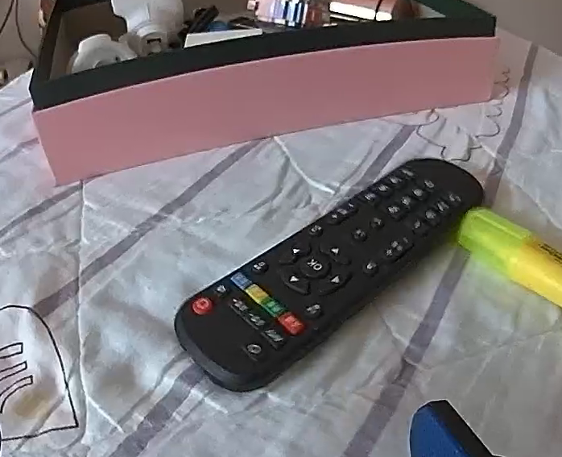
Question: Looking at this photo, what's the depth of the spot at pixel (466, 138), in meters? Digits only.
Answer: 0.264

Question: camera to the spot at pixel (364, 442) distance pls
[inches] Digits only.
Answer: 5.3

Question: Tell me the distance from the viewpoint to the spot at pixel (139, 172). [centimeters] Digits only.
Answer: 24.6

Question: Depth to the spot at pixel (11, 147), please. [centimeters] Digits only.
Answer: 27.1

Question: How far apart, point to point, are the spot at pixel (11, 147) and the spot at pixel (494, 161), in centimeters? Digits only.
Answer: 28.0

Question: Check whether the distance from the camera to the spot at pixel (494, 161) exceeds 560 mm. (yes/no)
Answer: no

